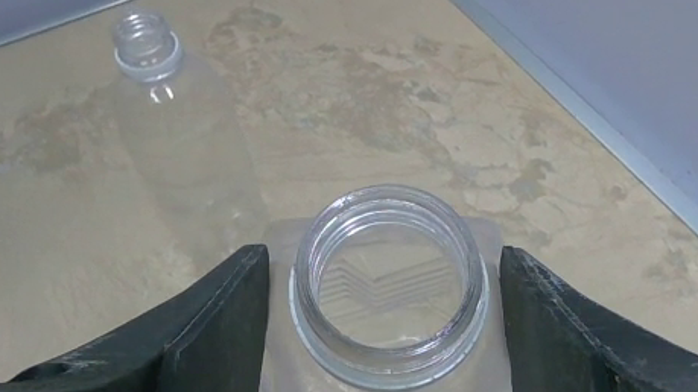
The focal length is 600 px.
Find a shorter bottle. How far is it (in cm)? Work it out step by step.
Pixel: (180, 132)
Endpoints: (132, 160), (233, 110)
Span in pixels = √((233 − 132)² + (160 − 110)²) = 113 px
Real span ≈ 6.3 cm
Distance = focal length × real span / span in pixels = 600 × 6.3 / 113 = 33.5 cm
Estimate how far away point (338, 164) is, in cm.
49.8
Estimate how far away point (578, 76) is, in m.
0.55
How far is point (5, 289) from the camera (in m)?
0.43
